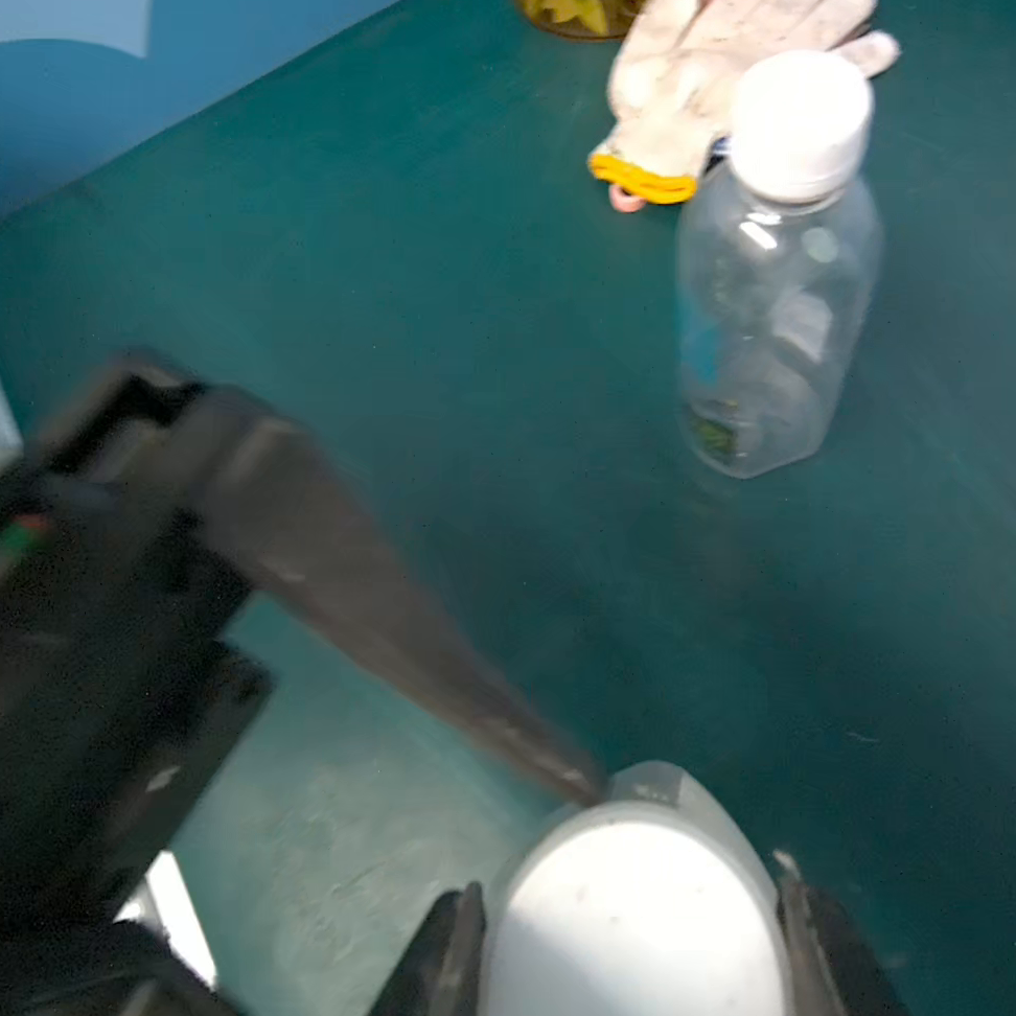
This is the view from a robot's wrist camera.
(1) If this photo were rotated a quarter turn anticlockwise, which part would the glove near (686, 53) end up in, bottom or top?
Solution: top
(2) Would an on-camera flash light the bottle near (777, 231) more strongly than the glove?
Solution: yes
(3) Sweeping your gaze down the frame from its upper edge, which would you notice first, the round white plastic cap near (638, 1002) or the glove?
Solution: the glove
(4) Sweeping a ruler's edge top-to-bottom across the picture, which object does it meet first, the round white plastic cap near (638, 1002) or the bottle near (777, 231)?
Solution: the bottle
